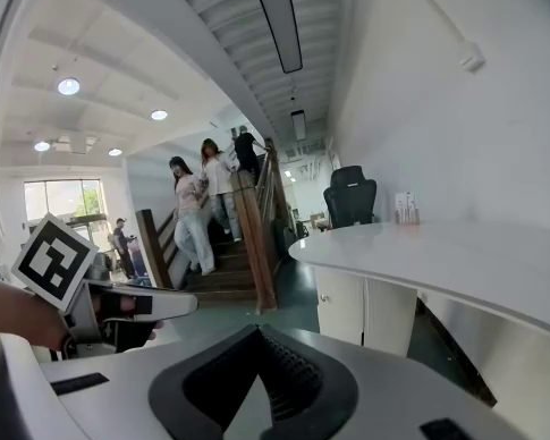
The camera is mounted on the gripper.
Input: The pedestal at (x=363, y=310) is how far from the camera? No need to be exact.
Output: 45 centimetres from the camera.
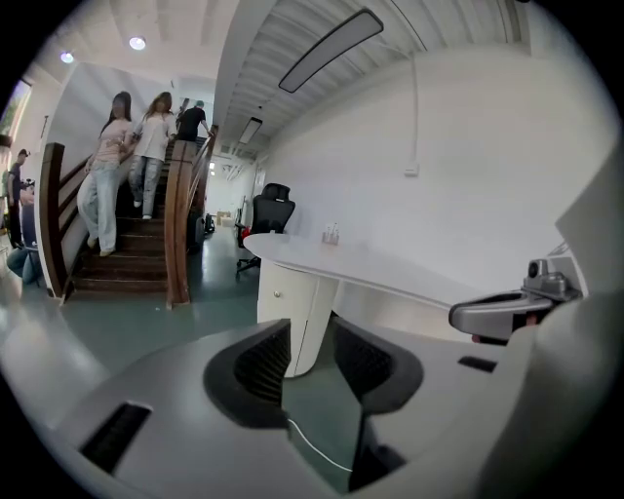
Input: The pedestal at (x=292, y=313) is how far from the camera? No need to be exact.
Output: 56 centimetres from the camera.
